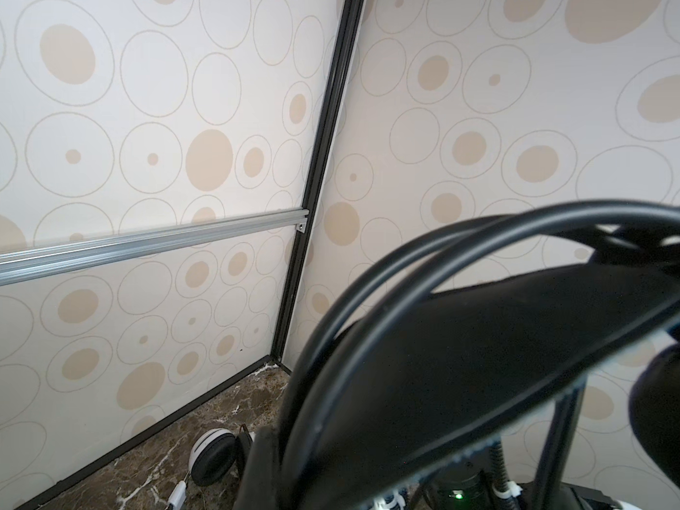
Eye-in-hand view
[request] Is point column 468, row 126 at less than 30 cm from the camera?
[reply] no
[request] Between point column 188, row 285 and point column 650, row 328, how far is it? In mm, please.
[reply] approx 677 mm
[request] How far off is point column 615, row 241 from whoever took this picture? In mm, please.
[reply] Looks like 98 mm.
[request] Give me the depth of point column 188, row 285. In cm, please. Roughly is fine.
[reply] About 64 cm.
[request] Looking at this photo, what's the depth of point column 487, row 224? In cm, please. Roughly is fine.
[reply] Point column 487, row 224 sits about 9 cm away.
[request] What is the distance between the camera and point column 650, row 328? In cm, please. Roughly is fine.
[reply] Looks like 7 cm.
